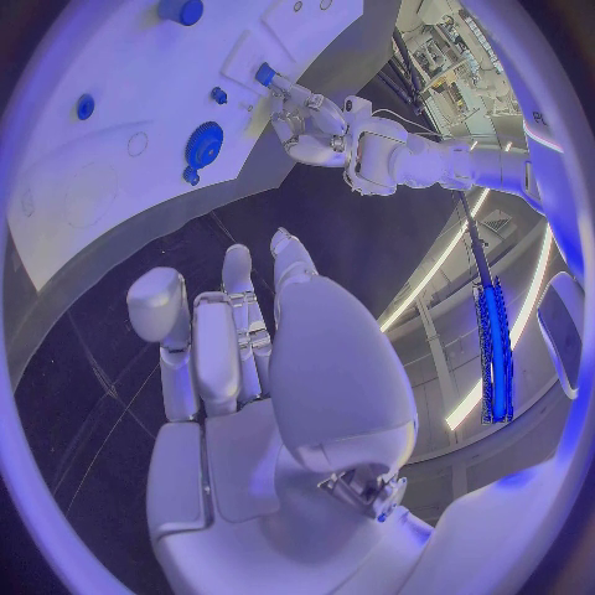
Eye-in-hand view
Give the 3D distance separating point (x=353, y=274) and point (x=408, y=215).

49.6 centimeters.

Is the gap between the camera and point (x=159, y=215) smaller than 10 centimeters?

No.

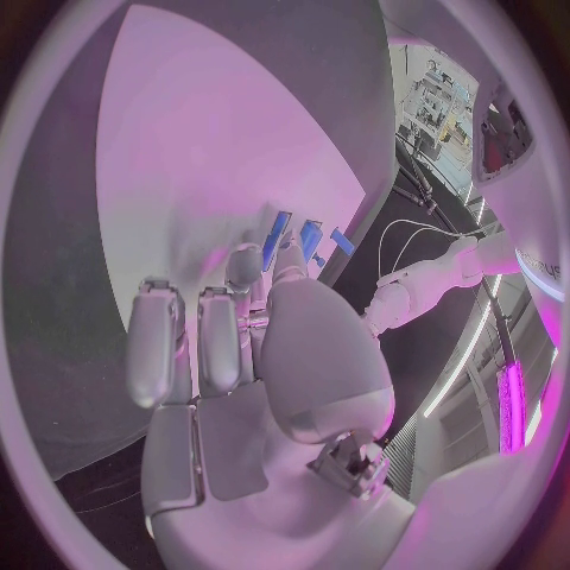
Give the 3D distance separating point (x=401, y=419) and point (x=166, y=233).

145.3 centimeters.

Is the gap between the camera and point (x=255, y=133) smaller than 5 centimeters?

No.

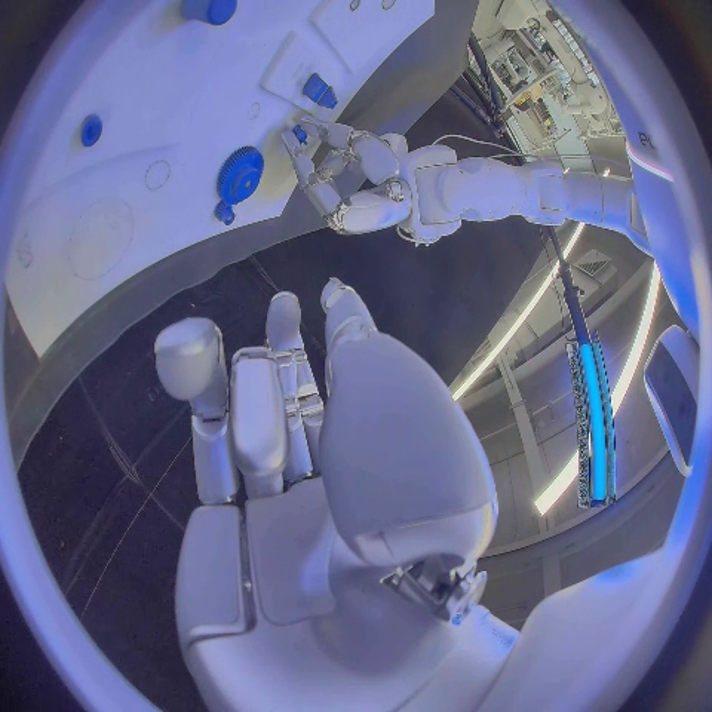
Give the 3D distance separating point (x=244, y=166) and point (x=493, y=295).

123.5 centimeters.

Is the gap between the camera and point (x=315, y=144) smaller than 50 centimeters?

Yes.

